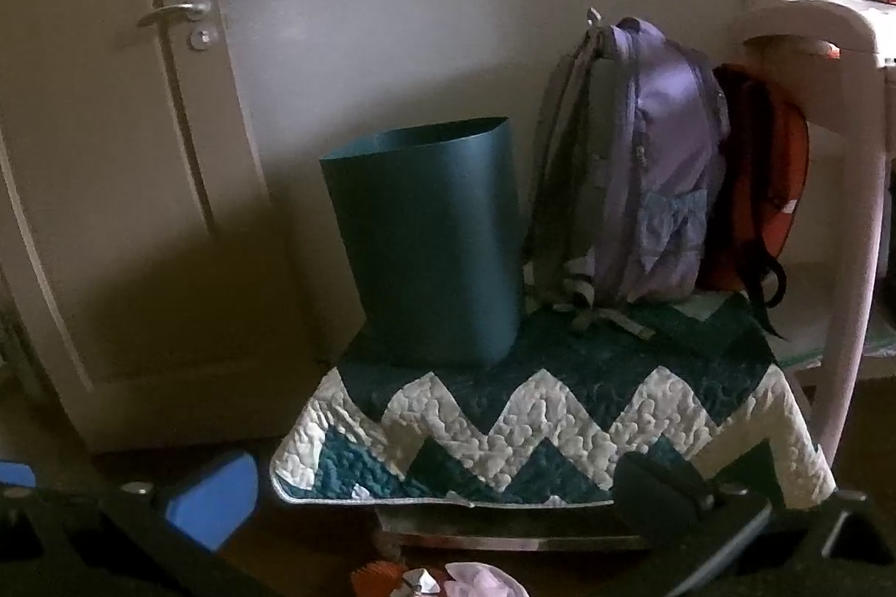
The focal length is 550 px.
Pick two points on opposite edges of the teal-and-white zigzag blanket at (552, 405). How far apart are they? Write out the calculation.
Physical span ≈ 26.9 cm
Edges: (552, 506), (553, 311)
Span in the image = sqrt((553 - 552)^2 + (506 - 311)^2) = 195 px
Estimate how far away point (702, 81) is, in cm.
61.3
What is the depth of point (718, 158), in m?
0.67
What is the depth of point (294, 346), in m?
1.17
